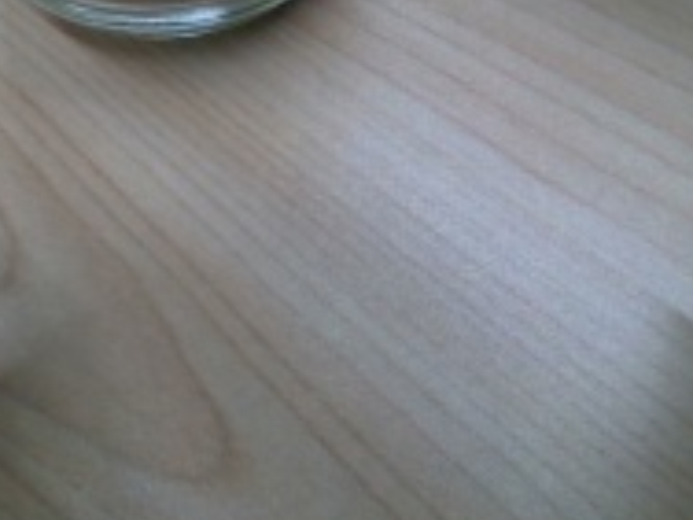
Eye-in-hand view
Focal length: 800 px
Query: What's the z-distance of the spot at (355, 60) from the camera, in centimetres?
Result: 9.1 centimetres
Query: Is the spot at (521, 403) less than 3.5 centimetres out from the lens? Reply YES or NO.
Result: NO
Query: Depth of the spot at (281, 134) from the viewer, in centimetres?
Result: 8.7 centimetres
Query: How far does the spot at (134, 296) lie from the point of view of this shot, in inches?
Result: 3.1 inches
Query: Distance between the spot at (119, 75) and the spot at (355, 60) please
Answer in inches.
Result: 1.1 inches
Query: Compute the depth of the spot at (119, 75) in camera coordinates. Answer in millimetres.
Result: 89 millimetres
